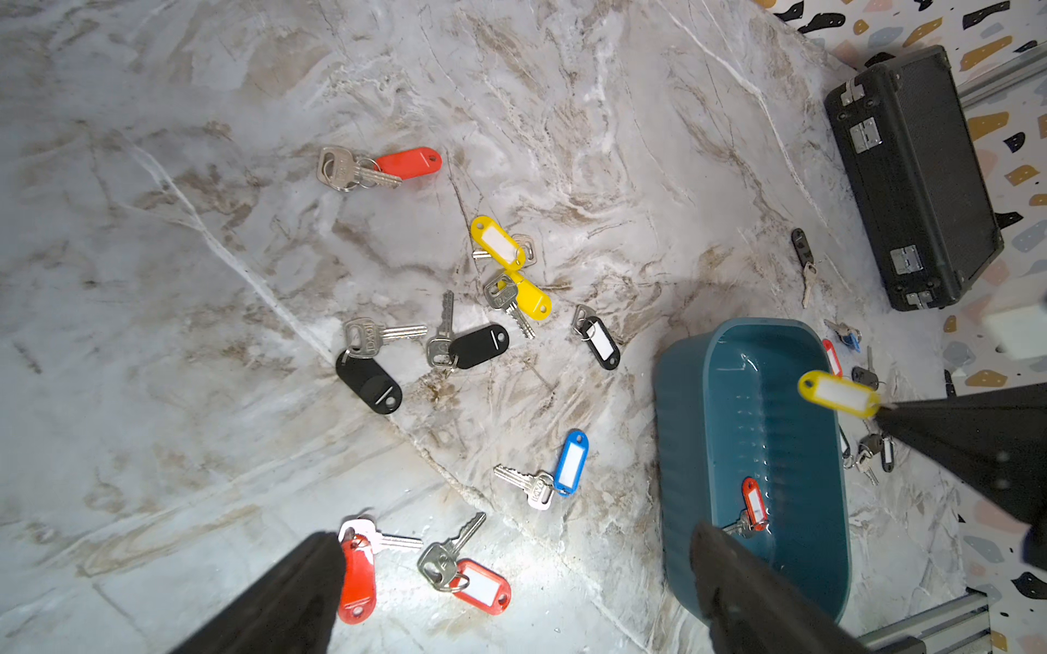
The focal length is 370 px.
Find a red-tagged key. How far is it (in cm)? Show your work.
Location: (420, 162)
Edge pixels: (380, 170), (440, 157)
Span in pixels = √((440 - 380)² + (170 - 157)²) = 61 px
Actual span ≈ 4.4 cm
Depth = focal length × actual span / span in pixels = 370 × 4.4 / 61 = 26.7 cm
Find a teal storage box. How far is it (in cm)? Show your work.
Location: (739, 428)
Edge pixels: (660, 476), (841, 466)
Span in pixels = √((841 - 660)² + (476 - 466)²) = 181 px
Actual span ≈ 16.4 cm
Depth = focal length × actual span / span in pixels = 370 × 16.4 / 181 = 33.5 cm
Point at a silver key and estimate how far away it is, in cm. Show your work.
Location: (499, 291)
Edge pixels: (491, 280), (534, 332)
Span in pixels = √((534 - 491)² + (332 - 280)²) = 67 px
Actual span ≈ 5.0 cm
Depth = focal length × actual span / span in pixels = 370 × 5.0 / 67 = 27.6 cm
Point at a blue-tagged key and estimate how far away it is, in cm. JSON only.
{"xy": [576, 448], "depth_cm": 29.2}
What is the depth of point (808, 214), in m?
0.452
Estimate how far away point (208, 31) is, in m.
0.224
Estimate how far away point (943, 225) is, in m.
0.454
